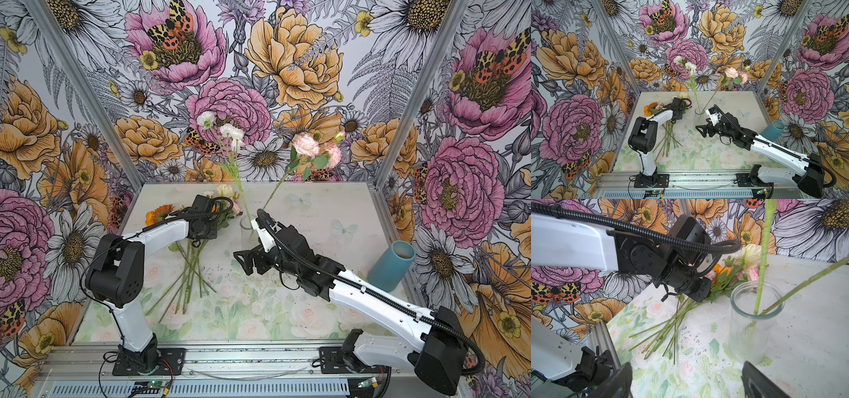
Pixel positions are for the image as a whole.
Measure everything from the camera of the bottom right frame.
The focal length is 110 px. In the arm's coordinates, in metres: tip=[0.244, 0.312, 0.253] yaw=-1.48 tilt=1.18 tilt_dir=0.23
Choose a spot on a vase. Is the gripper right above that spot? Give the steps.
Vase: at (753, 330)
Spot straight below the gripper: (718, 389)
Error right in the picture ≈ 0.080 m
Error up in the picture ≈ 0.057 m
Picture right, in the arm's axes = (cos(yaw), sin(yaw)) = (cos(-1.48), sin(-1.48)) = (0.091, -0.996)
Picture up, in the arm's axes = (-sin(yaw), cos(yaw)) = (0.996, 0.091)
Move = error right × picture right + error up × picture up = 0.080 × (0.091, -0.996) + 0.057 × (0.996, 0.091) = (0.064, -0.074) m
Goal = tip + move = (0.244, 0.312) + (0.064, -0.074) = (0.308, 0.238) m
Distance to move = √(0.064² + (-0.074)²) = 0.098 m
Lined up (within 0.02 m)? 0.098 ≥ 0.02, so no
